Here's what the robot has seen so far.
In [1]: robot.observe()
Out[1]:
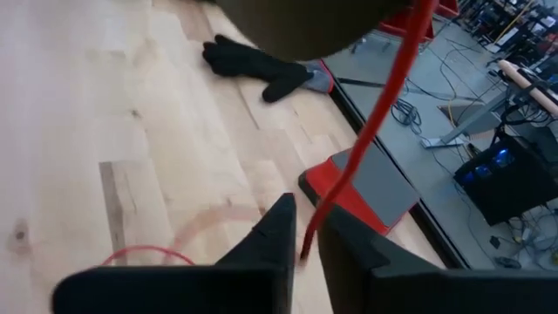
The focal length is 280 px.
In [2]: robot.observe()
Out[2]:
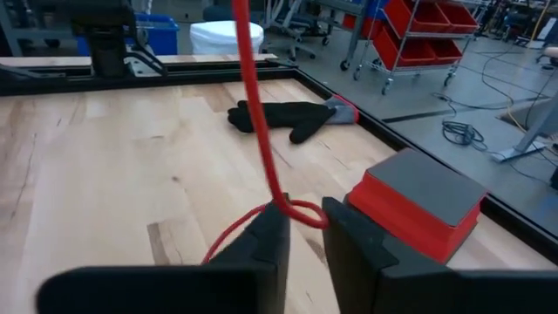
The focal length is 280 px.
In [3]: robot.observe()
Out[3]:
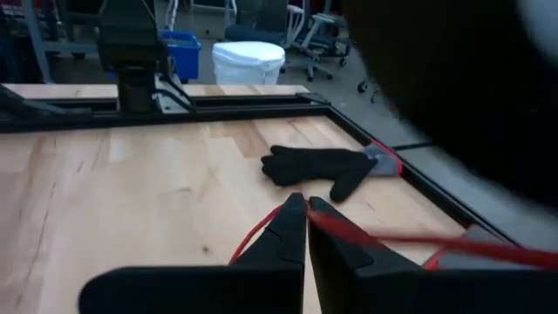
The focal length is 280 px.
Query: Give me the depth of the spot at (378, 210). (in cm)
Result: 37.1 cm
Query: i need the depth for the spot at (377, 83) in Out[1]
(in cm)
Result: 263.9 cm
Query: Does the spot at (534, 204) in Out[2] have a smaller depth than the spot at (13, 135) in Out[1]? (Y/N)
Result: N
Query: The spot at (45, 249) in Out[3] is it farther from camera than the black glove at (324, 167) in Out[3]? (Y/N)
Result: N
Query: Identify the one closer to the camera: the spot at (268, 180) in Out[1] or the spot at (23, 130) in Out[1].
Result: the spot at (23, 130) in Out[1]
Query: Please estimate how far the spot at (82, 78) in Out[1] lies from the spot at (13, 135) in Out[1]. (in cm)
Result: 8.9 cm
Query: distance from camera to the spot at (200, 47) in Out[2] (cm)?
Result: 155.9 cm
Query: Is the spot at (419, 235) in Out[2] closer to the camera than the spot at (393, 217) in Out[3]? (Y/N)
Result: Y
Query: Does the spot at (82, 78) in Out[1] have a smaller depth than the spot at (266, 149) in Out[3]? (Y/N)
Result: Y
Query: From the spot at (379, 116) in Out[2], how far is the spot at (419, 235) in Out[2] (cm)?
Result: 229.9 cm
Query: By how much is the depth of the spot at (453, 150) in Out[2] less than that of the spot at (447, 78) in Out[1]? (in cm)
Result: 170.4 cm
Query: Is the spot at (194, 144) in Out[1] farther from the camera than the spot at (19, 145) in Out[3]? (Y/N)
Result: N
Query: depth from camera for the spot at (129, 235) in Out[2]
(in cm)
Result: 25.1 cm
